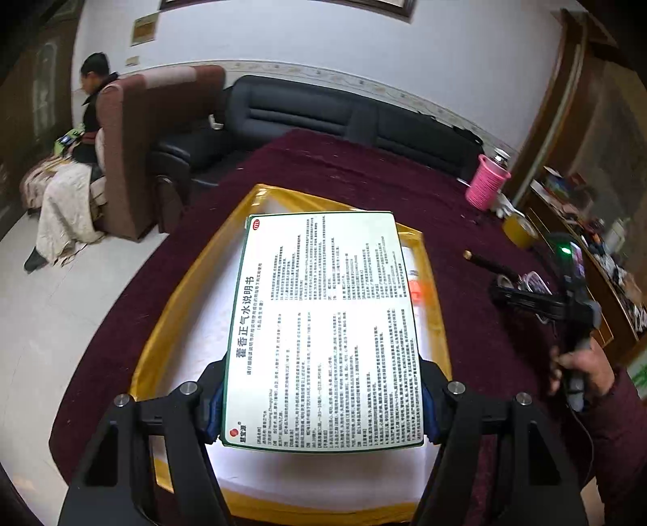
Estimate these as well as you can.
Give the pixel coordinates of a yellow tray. x=190, y=291
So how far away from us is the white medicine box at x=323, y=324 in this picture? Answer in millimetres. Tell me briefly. It's 93 mm away.
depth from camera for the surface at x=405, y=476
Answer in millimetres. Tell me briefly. Its depth is about 138 mm.
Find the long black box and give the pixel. The camera can't see the long black box from here.
